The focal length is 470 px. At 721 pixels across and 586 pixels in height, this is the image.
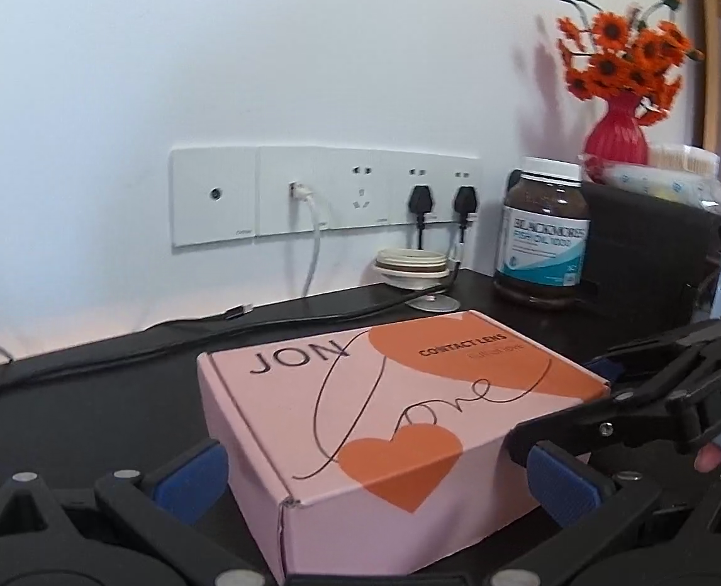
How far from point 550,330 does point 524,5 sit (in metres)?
0.535

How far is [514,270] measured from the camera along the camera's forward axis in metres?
0.494

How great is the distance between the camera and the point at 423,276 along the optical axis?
0.509 m

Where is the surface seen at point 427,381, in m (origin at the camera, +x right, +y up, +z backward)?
(0.029, -0.039, -0.204)

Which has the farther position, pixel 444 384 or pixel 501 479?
pixel 444 384

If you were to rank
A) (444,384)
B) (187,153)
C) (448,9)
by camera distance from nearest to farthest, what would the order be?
(444,384)
(187,153)
(448,9)

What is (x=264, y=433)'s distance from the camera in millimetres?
161

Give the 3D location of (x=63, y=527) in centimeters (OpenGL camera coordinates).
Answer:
(-5.2, -3.9, -6.2)

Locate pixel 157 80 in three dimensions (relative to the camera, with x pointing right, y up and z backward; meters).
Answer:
(-0.179, 0.190, -0.358)

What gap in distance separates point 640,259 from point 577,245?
94 millimetres

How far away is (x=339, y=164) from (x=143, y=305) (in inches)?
9.73

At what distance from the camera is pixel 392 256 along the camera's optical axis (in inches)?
20.80

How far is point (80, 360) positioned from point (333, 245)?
11.53 inches

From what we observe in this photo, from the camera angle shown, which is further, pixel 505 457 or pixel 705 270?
pixel 705 270

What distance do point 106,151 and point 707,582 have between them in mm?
437

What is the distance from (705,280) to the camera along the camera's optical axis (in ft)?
1.501

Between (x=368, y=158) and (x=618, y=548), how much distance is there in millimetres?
491

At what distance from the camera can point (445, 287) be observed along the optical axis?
53.1cm

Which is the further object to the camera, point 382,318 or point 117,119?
point 382,318

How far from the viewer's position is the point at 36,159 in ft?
1.016

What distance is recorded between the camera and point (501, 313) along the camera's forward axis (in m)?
0.475

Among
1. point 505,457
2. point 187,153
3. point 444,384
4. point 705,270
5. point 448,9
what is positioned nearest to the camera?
point 505,457

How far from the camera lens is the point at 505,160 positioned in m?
0.669
